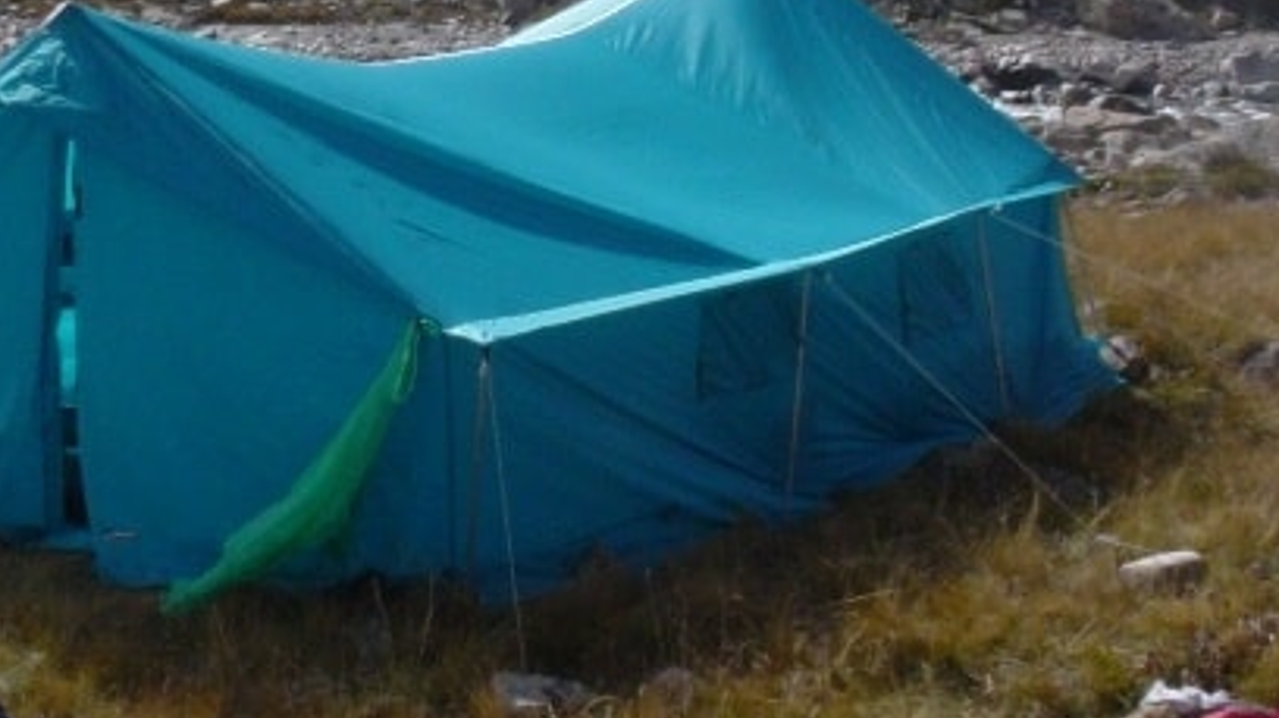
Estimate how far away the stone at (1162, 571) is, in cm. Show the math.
Endpoints: (1117, 575), (1206, 564)
Real span ≈ 30.0 cm
Apparent span = √((1206 − 1117)² + (575 − 564)²) = 90 px
Focal length ≈ 2890 px
Depth = focal length × real span / apparent span = 2890 × 30.0 / 90 = 963.3 cm
